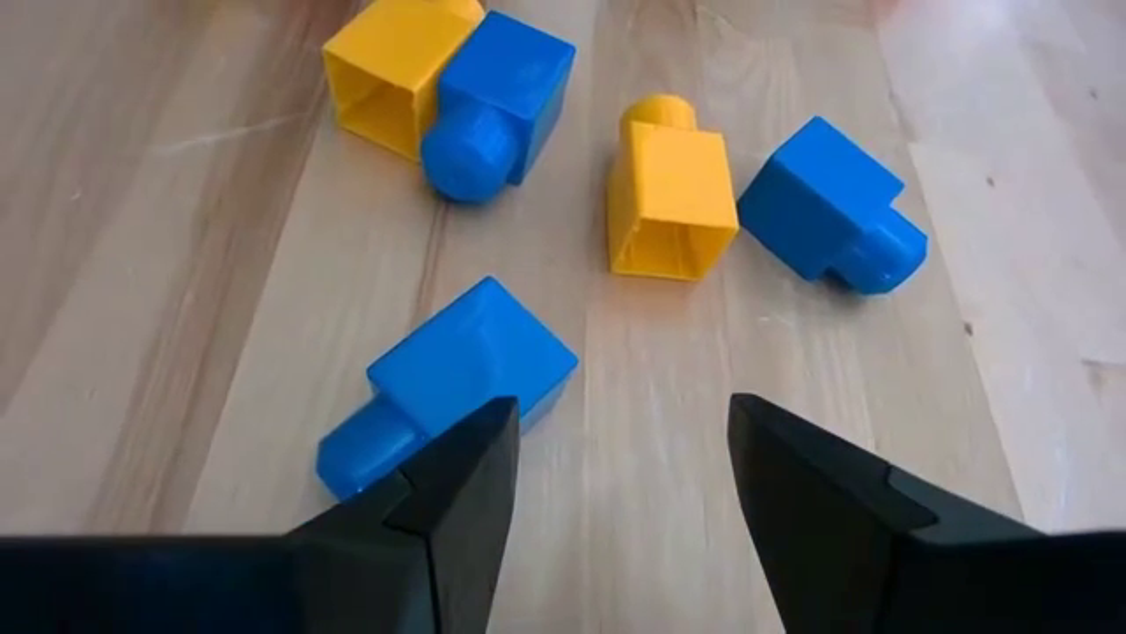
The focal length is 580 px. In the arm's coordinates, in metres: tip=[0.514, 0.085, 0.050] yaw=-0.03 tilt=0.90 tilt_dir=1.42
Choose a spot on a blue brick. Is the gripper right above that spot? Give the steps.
Blue brick: at (461, 381)
Where the gripper would land: (579, 485)
Offset right in the picture: about -0.031 m
Offset up in the picture: about 0.014 m
Picture right, in the arm's axes = (cos(yaw), sin(yaw)) = (cos(-0.03), sin(-0.03)) = (1.000, -0.030)
Picture up, in the arm's axes = (-sin(yaw), cos(yaw)) = (0.030, 1.000)
Move = offset right * picture right + offset up * picture up = -0.031 * (1.000, -0.030) + 0.014 * (0.030, 1.000) = (-0.031, 0.015) m
New position = tip + move = (0.514, 0.085) + (-0.031, 0.015) = (0.483, 0.100) m
Distance to move = sqrt((-0.031)^2 + 0.015^2) = 0.034 m
Lined up (within 0.02 m)? 0.034 >= 0.02, so no
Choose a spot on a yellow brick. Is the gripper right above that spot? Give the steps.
Yellow brick: at (671, 194)
Where the gripper would land: (579, 485)
Offset right in the picture: about 0.022 m
Offset up in the picture: about 0.076 m
Picture right, in the arm's axes = (cos(yaw), sin(yaw)) = (cos(-0.03), sin(-0.03)) = (1.000, -0.030)
Picture up, in the arm's axes = (-sin(yaw), cos(yaw)) = (0.030, 1.000)
Move = offset right * picture right + offset up * picture up = 0.022 * (1.000, -0.030) + 0.076 * (0.030, 1.000) = (0.024, 0.075) m
New position = tip + move = (0.514, 0.085) + (0.024, 0.075) = (0.538, 0.160) m
Distance to move = sqrt(0.024^2 + 0.075^2) = 0.079 m
Lined up (within 0.02 m)? 0.079 >= 0.02, so no
